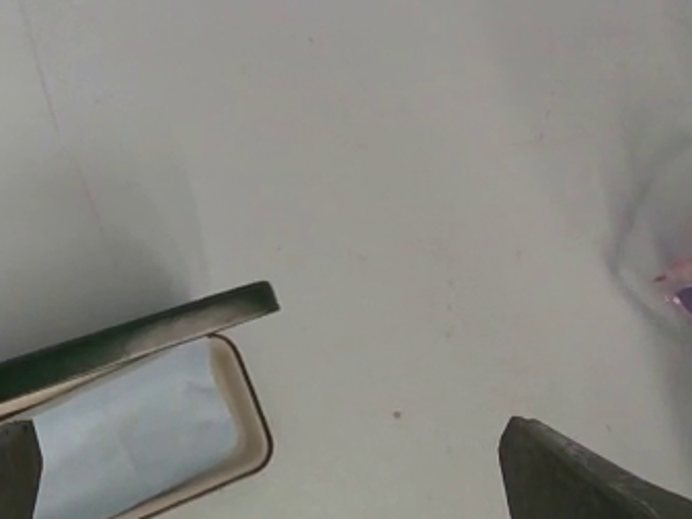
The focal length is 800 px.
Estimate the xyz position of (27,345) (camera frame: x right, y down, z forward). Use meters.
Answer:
(-0.143, 0.039, 0.348)

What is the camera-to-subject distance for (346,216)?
0.44 m

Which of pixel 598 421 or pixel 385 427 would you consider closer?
pixel 385 427

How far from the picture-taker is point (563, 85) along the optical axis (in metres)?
0.55

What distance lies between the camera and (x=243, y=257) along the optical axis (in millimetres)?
409

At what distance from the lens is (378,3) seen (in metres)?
0.50

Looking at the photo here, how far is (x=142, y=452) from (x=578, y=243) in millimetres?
301

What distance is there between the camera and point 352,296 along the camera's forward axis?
431 millimetres

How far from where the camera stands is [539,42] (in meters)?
0.55

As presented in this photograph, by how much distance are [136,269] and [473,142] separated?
225 millimetres

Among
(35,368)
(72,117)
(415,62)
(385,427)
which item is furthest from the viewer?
(415,62)

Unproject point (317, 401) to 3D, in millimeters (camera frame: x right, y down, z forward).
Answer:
(-15, 72, 404)

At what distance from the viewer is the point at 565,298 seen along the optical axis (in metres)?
0.50

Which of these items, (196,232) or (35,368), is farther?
(196,232)

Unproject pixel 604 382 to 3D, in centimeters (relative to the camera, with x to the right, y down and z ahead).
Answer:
(15.5, 7.5, 49.1)

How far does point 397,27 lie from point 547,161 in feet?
0.41

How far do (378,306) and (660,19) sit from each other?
33.5 cm

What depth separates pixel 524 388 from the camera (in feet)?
1.52

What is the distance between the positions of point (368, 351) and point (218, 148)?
0.435ft

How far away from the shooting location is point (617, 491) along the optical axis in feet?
0.34

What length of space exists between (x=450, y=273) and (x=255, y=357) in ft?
0.43

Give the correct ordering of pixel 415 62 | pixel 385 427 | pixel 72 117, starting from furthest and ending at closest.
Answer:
pixel 415 62, pixel 385 427, pixel 72 117

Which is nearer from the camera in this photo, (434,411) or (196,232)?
(196,232)
